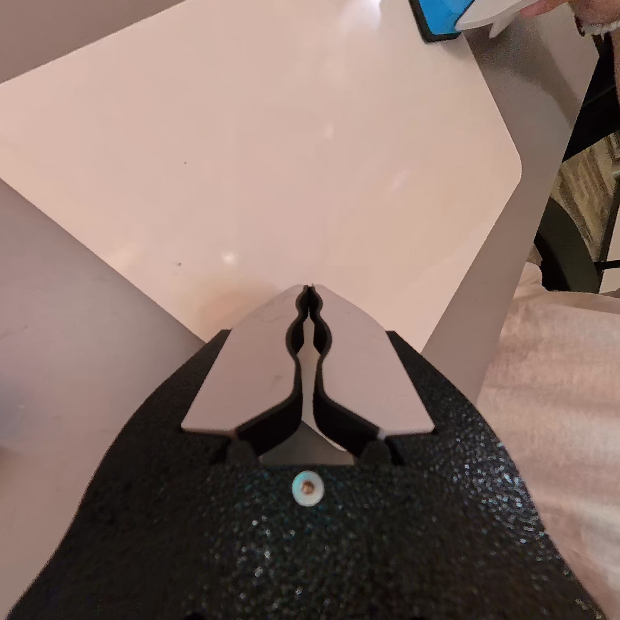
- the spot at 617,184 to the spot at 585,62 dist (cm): 388
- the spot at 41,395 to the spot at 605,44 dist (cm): 84
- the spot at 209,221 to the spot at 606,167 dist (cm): 412
